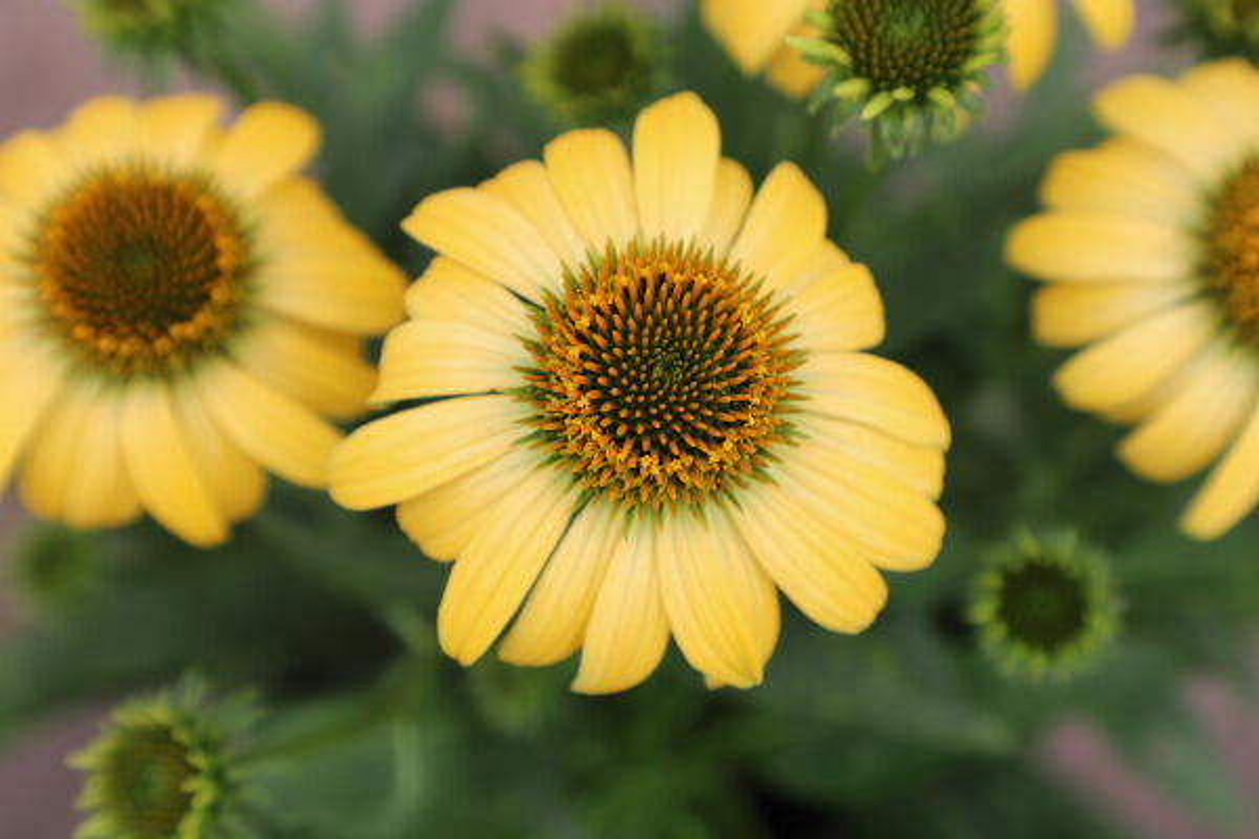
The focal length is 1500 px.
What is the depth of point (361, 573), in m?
0.216
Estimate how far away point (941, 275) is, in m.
0.222
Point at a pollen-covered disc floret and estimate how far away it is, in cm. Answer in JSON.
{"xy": [662, 376], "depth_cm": 18.5}
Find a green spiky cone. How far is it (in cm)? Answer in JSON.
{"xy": [1043, 607], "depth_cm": 21.2}
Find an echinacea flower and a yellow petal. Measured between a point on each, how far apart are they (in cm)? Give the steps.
Echinacea flower: at (647, 410), depth ≈ 18.5 cm
Yellow petal: at (504, 565), depth ≈ 17.6 cm
Gap across the image ≈ 2.5 cm
Depth gap = 18.5 − 17.6 = 0.9 cm
Straight-line distance = √(gap across the image² + depth gap²) = √(2.5² + 0.9²) = 2.7 cm
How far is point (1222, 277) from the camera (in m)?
0.206
